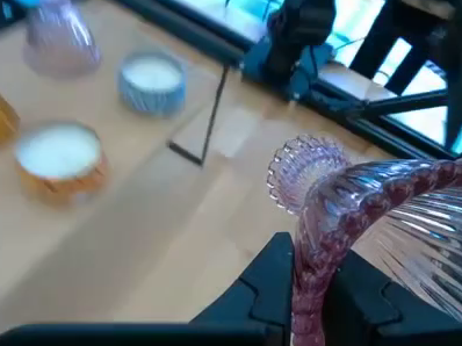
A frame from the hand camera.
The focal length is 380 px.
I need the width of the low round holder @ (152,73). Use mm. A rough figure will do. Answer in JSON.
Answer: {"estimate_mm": 58}
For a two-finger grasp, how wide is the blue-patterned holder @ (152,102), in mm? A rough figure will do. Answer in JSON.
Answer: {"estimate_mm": 58}
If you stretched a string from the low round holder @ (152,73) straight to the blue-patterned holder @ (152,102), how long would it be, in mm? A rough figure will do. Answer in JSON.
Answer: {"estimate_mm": 35}
